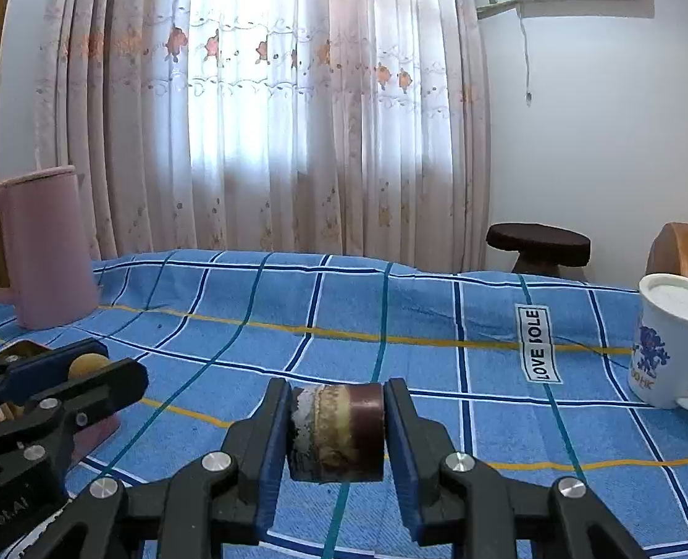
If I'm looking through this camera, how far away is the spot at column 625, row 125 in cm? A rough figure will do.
around 166 centimetres
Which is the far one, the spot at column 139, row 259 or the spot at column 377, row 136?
the spot at column 377, row 136
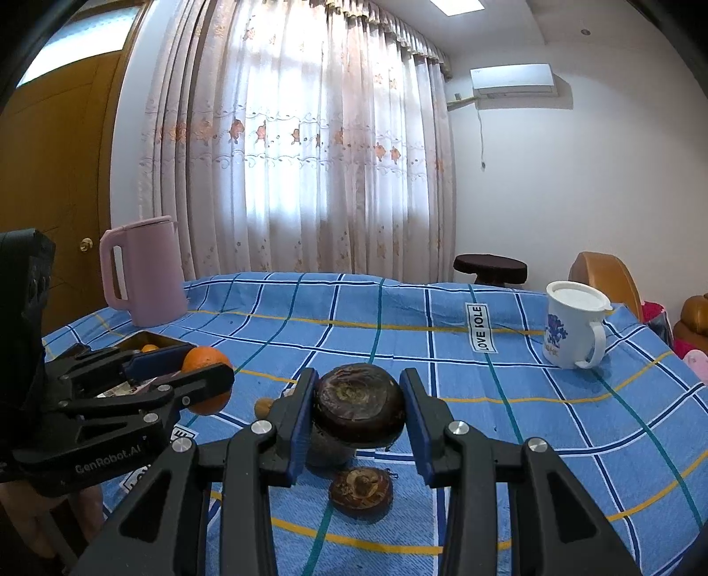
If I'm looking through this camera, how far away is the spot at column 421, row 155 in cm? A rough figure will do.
around 189 centimetres
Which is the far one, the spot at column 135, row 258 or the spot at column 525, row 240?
the spot at column 525, row 240
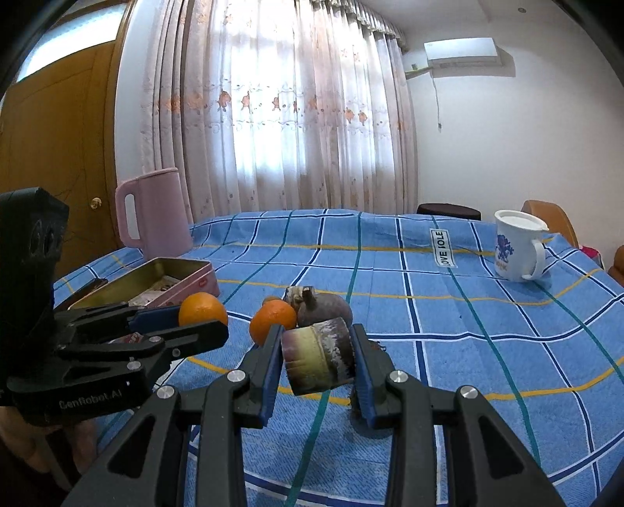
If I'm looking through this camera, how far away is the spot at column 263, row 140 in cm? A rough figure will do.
around 122 centimetres
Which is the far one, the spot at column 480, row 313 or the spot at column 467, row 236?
the spot at column 467, row 236
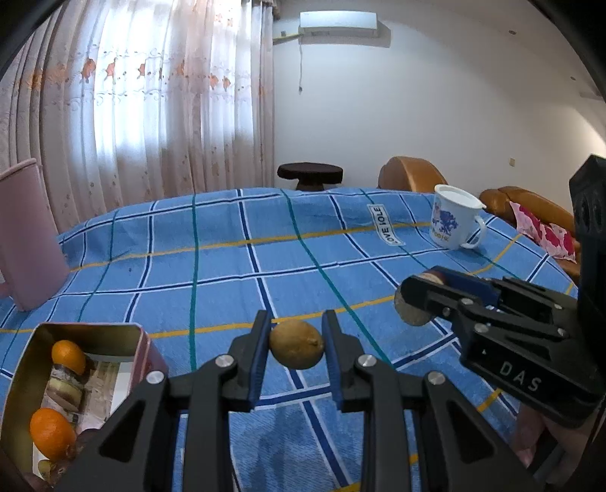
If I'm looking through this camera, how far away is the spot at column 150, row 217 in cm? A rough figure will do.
around 32 centimetres
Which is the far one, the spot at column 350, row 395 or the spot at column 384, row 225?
the spot at column 384, row 225
